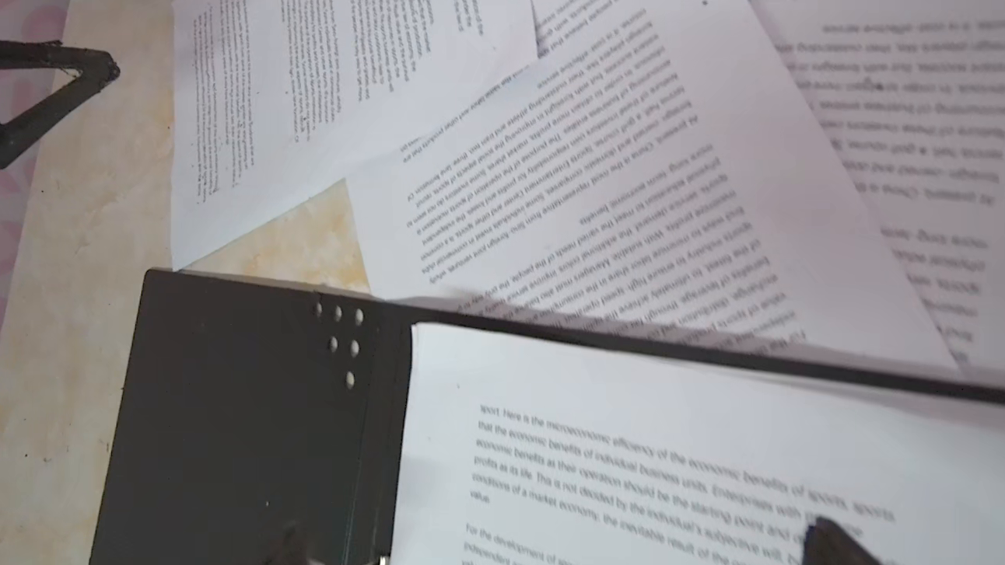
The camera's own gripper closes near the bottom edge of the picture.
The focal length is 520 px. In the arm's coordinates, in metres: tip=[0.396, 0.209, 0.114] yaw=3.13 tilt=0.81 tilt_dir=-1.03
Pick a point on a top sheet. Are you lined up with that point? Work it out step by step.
Top sheet: at (356, 21)
Spot straight below the gripper: (683, 466)
Gap right in the picture ≈ -0.180 m
Gap up in the picture ≈ 0.217 m
Picture right, in the arm's axes = (cos(yaw), sin(yaw)) = (cos(3.13), sin(3.13)) = (-1.000, 0.012)
Picture up, in the arm's axes = (-sin(yaw), cos(yaw)) = (-0.012, -1.000)
Move = gap right × picture right + gap up × picture up = -0.180 × (-1.000, 0.012) + 0.217 × (-0.012, -1.000) = (0.177, -0.219) m
New position = tip + move = (0.396, 0.209) + (0.177, -0.219) = (0.573, -0.010) m
Length of the move = √(0.177² + (-0.219)²) = 0.282 m
Lined up (within 0.02 m)? 0.282 ≥ 0.02, so no
